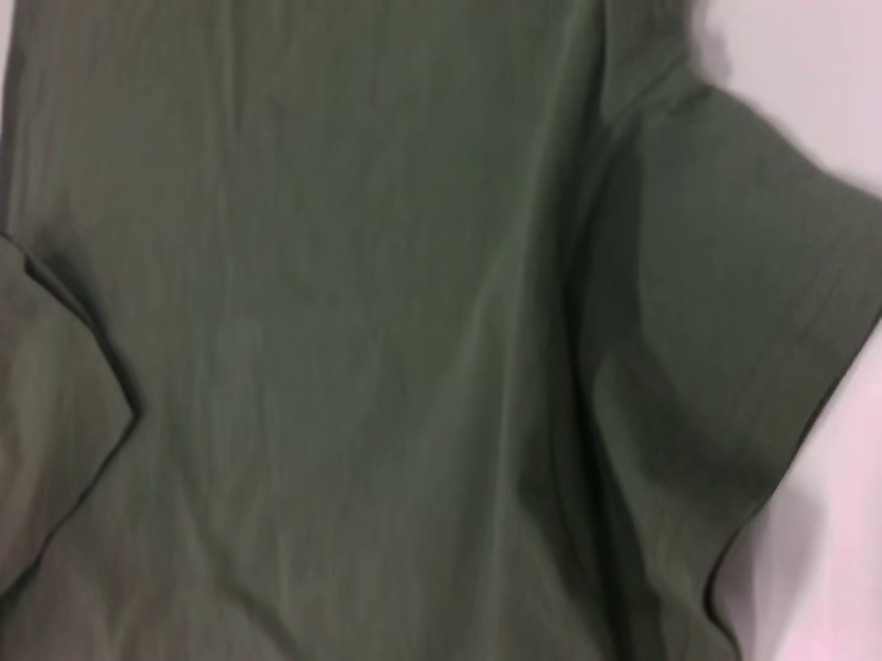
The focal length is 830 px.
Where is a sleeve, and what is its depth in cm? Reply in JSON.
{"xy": [724, 265], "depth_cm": 24.4}
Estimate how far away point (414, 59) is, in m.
0.335
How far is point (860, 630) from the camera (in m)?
0.210
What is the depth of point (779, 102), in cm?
24.3
